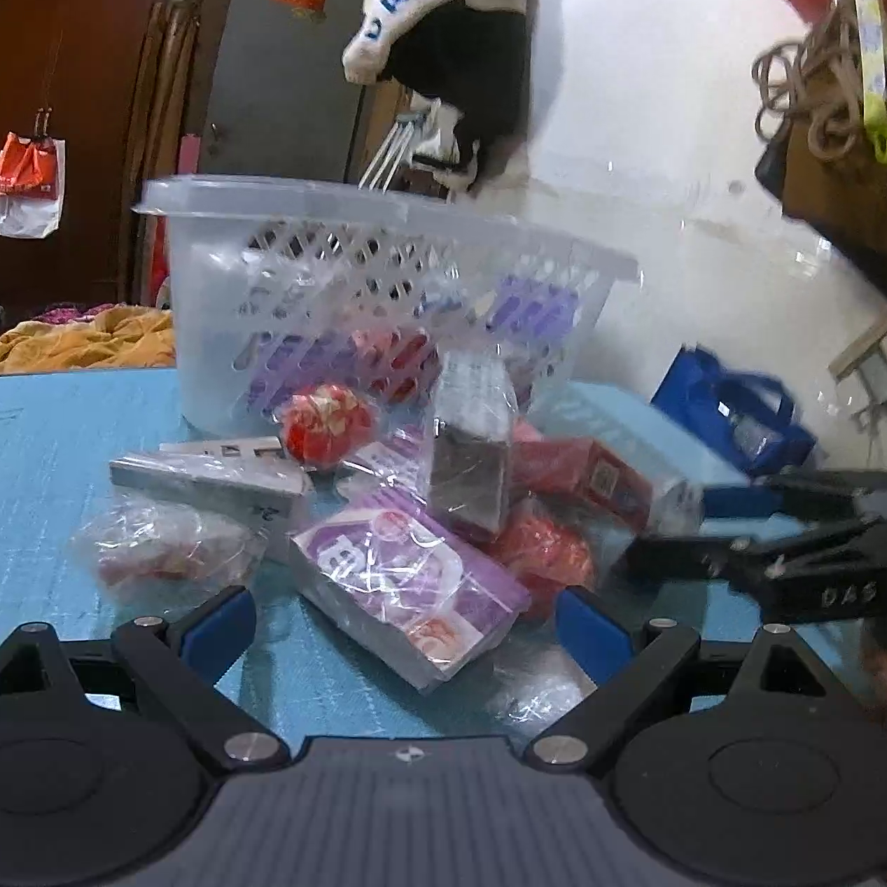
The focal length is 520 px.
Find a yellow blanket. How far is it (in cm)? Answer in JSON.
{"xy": [126, 335], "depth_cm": 99.6}
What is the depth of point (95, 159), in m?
1.57
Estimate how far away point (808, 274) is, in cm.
54.7
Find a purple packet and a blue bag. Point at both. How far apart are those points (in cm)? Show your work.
Purple packet: pixel (406, 588), depth ~ 14.5 cm
Blue bag: pixel (741, 414), depth ~ 64.2 cm
Difference in the image plane ~ 50.3 cm
Depth difference = 64.2 - 14.5 = 49.7 cm
Straight-line distance = sqrt(difference in the image plane**2 + depth difference**2) = sqrt(50.3**2 + 49.7**2) = 70.7 cm
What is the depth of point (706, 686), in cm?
8.3
